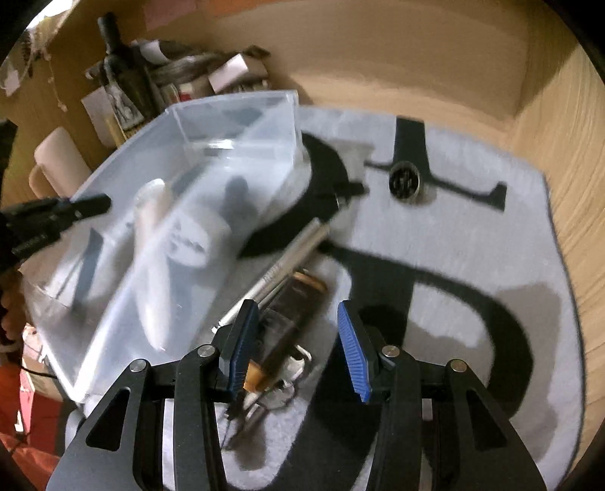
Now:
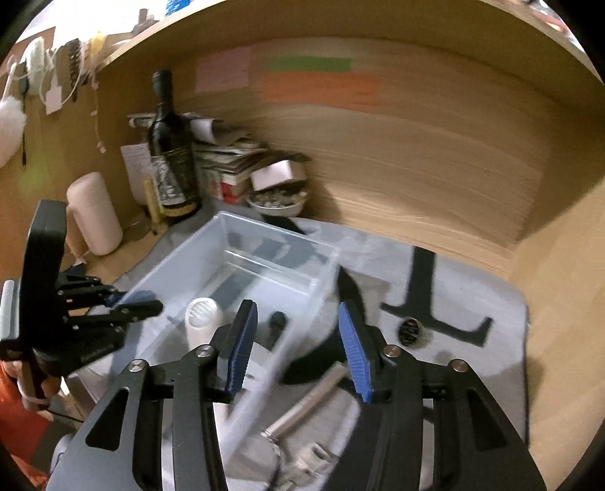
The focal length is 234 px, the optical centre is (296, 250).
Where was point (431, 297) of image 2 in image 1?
[427, 158]
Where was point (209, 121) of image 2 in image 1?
[157, 41]
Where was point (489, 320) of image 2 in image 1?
[502, 186]
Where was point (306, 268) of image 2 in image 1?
[266, 132]
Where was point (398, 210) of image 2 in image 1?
[373, 86]
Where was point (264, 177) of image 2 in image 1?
[221, 76]
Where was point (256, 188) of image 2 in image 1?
[215, 89]
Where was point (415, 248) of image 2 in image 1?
[400, 119]
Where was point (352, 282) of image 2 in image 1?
[328, 147]
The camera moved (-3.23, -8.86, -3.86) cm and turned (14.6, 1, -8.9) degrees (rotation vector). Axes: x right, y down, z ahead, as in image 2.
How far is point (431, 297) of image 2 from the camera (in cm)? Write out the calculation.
Same point in image 1: (427, 158)
Lens distortion: too large to triangulate
Depth ≈ 28.0 cm
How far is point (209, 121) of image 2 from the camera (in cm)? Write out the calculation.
Same point in image 1: (157, 41)
Lens distortion: too large to triangulate
Depth ≈ 30.7 cm
